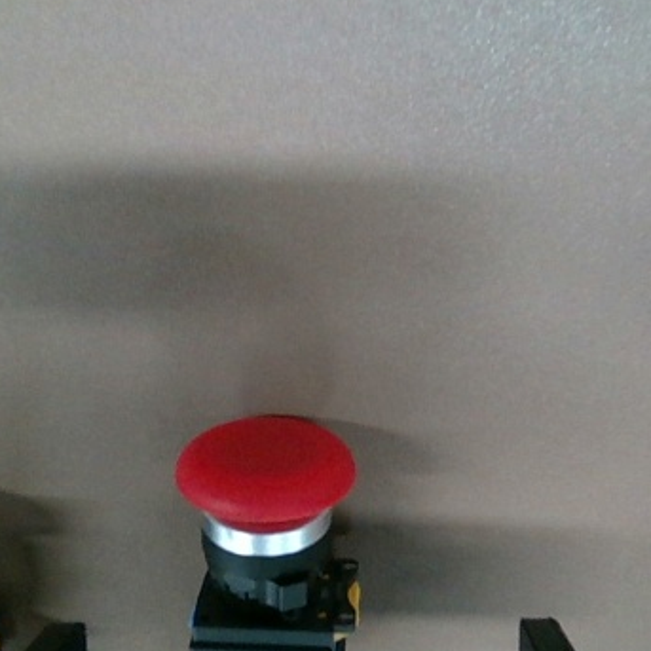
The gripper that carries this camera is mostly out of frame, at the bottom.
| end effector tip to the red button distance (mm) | 39 |
